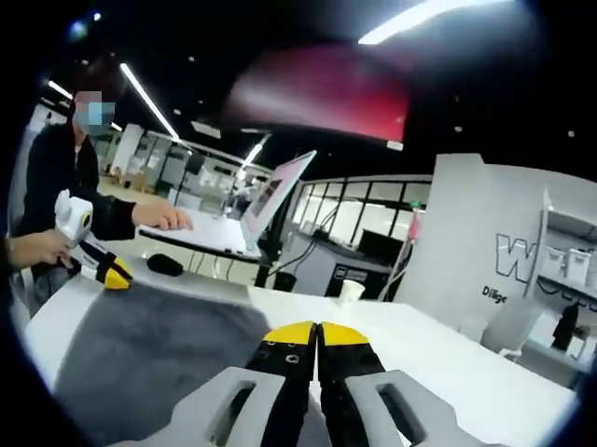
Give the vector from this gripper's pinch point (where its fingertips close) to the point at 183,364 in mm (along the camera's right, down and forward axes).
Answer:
(-174, 114, 43)

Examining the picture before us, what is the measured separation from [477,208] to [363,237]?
2289 millimetres

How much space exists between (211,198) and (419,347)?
213.58 inches

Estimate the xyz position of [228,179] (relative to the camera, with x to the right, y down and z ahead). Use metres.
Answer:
(-2.259, -1.475, 4.955)

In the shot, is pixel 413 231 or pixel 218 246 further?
pixel 413 231

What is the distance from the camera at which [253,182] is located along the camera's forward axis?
17.012ft

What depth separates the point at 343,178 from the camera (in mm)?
5136

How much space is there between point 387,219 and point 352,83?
11.976 ft

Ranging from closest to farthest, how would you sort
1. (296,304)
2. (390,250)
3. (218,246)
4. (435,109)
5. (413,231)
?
(218,246) < (296,304) < (435,109) < (413,231) < (390,250)

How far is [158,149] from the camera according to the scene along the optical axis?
13.354 feet

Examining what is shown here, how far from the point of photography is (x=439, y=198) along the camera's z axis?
2.229 metres

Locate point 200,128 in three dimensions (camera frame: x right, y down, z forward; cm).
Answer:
(-299.6, -282.9, 420.7)

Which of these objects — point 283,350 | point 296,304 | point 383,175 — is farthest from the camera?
point 383,175

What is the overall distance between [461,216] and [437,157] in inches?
38.69

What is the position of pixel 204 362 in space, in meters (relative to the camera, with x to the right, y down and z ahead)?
(-0.142, 0.174, 0.194)

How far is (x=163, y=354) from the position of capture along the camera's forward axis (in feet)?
0.548

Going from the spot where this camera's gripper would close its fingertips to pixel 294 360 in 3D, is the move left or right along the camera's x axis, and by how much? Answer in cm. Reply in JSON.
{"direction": "left", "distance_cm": 1.8}

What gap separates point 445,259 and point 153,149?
7.096 meters

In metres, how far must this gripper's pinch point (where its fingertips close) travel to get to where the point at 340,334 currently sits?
0.041

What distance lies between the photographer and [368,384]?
4.7cm

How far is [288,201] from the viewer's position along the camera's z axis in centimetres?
58.3

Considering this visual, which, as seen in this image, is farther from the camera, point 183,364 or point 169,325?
point 169,325

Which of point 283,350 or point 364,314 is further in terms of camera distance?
point 364,314

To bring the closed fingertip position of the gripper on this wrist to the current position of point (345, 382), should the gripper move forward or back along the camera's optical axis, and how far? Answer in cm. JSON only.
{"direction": "back", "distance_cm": 7.9}

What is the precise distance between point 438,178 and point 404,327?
2516 millimetres

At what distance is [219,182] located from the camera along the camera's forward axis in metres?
4.868

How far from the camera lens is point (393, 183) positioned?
3.793 m
